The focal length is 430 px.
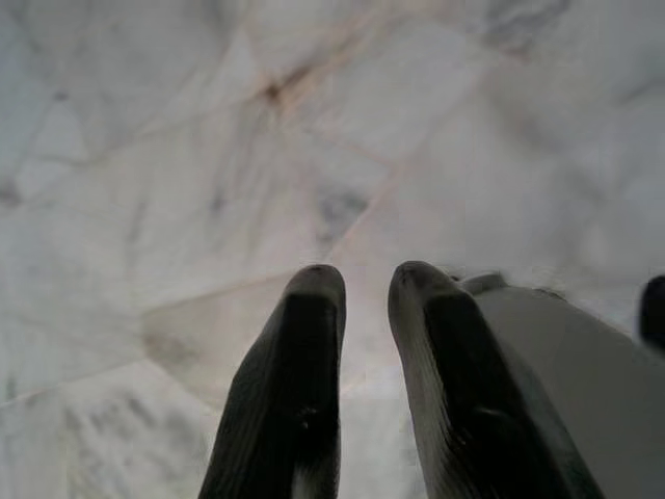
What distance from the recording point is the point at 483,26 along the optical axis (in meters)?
0.66

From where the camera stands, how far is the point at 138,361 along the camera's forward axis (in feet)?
2.72

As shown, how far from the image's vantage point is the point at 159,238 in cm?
82.3

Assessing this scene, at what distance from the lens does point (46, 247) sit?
88.9 centimetres

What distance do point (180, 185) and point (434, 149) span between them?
481 mm

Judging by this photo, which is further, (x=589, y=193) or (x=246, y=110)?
(x=246, y=110)

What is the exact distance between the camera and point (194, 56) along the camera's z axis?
0.82 metres

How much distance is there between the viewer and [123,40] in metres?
0.86

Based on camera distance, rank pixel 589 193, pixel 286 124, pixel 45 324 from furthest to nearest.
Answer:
pixel 45 324 > pixel 286 124 > pixel 589 193

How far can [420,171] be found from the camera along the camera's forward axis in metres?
0.67

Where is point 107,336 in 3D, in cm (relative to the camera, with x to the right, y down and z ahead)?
(-46.4, 17.4, 84.8)

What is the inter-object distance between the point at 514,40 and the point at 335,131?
311 mm

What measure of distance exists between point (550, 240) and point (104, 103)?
0.88 m

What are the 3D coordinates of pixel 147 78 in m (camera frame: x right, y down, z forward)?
(-0.382, -0.345, 0.843)

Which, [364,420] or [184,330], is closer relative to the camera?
[364,420]

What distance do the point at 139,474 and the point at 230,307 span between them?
0.39 meters

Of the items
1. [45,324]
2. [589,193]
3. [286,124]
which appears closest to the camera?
[589,193]

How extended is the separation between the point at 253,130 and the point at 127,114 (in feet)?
0.95

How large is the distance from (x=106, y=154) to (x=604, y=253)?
0.92 metres

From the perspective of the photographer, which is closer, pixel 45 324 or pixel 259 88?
pixel 259 88

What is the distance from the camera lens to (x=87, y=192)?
86.6 centimetres

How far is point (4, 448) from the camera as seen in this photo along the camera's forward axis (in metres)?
0.91

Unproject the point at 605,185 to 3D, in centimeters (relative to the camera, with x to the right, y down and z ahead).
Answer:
(38.9, -9.4, 60.9)
